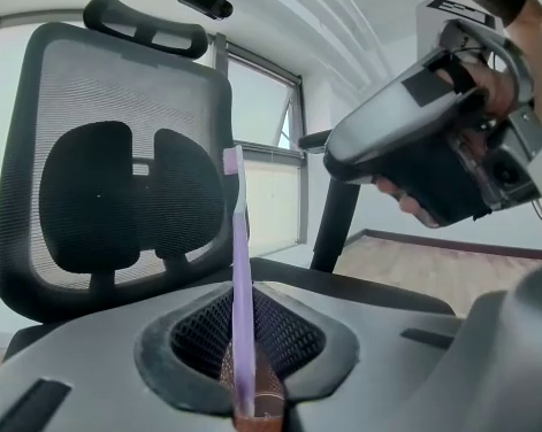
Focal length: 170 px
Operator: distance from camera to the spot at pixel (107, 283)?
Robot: 196 mm
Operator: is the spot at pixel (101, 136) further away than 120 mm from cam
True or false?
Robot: true
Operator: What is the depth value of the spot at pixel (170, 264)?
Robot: 291 mm
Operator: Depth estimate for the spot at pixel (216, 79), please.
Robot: 403 mm
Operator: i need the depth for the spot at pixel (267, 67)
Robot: 1239 mm
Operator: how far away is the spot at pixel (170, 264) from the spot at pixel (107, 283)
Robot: 117 mm
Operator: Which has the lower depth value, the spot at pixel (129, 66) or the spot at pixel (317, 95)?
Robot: the spot at pixel (129, 66)
